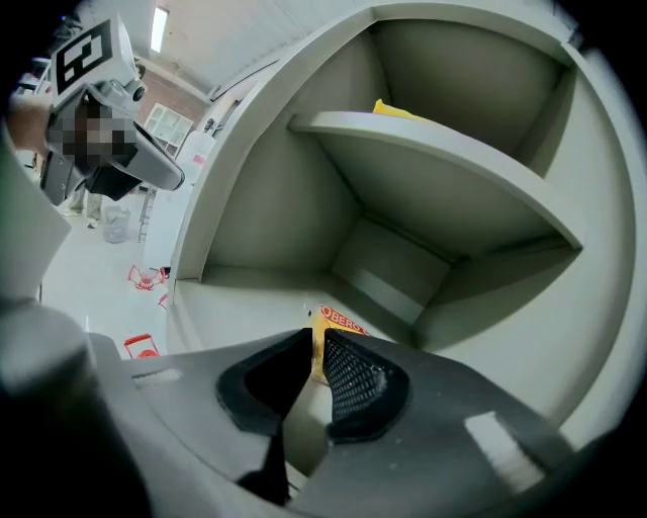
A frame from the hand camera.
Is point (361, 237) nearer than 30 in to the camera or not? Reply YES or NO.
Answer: YES
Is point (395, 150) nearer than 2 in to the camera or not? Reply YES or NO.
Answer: NO
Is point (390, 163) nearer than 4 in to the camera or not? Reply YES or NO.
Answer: NO
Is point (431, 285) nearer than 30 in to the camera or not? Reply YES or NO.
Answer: YES
